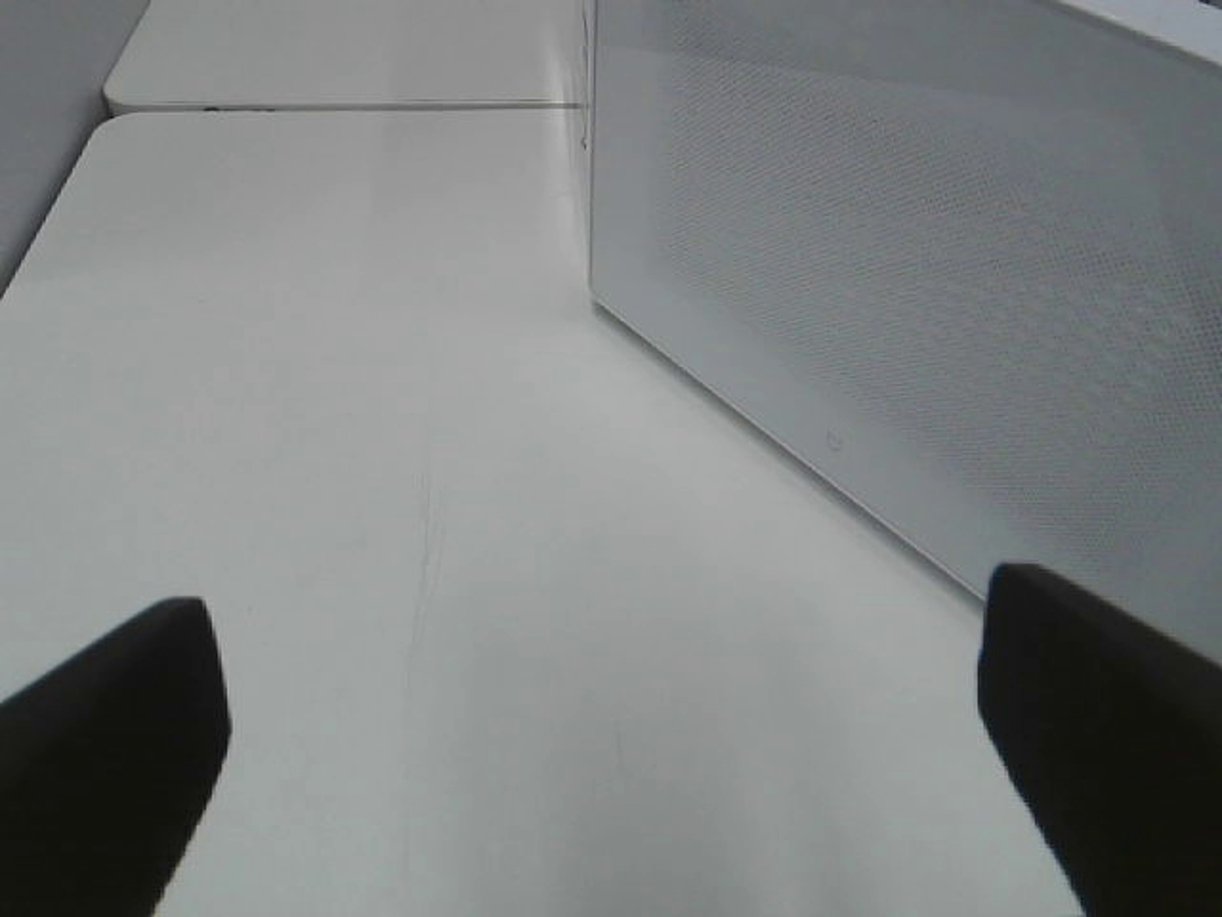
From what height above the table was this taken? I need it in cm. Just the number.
37.4
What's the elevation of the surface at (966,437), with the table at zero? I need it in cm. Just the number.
9.0
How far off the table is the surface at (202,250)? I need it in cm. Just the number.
0.0
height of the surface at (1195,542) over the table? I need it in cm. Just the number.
11.2
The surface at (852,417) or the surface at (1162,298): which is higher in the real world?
surface at (1162,298)
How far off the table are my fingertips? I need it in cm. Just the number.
26.3
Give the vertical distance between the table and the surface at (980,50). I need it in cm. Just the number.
23.2
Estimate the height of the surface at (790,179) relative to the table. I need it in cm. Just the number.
15.4
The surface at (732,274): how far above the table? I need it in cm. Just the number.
9.2
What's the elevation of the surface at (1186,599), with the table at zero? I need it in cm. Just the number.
8.8
